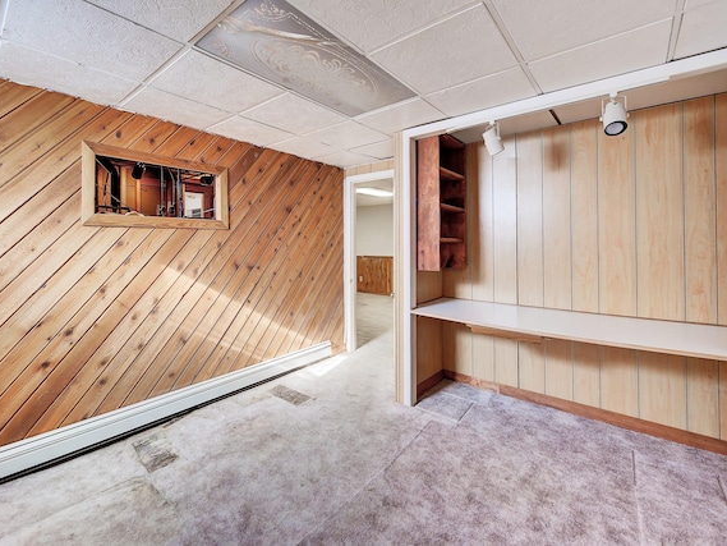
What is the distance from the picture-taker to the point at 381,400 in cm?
298

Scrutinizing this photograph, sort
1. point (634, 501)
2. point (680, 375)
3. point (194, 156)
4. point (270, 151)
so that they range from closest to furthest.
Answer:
point (634, 501), point (680, 375), point (194, 156), point (270, 151)

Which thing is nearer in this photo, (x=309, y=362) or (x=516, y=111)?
(x=516, y=111)

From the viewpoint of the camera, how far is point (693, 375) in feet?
7.48

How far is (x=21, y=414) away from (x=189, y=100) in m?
2.30

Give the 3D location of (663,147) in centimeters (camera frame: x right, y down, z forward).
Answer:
(211, -88, 234)

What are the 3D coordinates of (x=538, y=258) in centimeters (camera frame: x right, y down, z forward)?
(154, -12, 293)

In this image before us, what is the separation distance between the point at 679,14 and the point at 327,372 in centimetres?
362

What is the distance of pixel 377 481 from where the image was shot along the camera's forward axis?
77.0 inches

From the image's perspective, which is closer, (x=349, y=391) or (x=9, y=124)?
(x=9, y=124)

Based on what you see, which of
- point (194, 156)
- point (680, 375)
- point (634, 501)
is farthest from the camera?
point (194, 156)

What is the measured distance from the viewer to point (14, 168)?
2001 millimetres

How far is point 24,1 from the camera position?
4.39ft

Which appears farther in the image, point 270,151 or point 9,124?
point 270,151

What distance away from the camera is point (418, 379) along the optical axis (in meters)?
3.07

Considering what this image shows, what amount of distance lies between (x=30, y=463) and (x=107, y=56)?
249 cm

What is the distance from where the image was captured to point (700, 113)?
2223mm

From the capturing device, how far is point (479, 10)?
1.41 meters

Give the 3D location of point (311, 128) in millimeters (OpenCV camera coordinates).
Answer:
(-447, -1222, 2797)

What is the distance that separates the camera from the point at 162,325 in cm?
270

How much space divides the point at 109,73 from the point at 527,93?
8.47ft

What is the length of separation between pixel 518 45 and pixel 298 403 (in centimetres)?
297

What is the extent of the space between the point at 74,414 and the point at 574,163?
4191mm
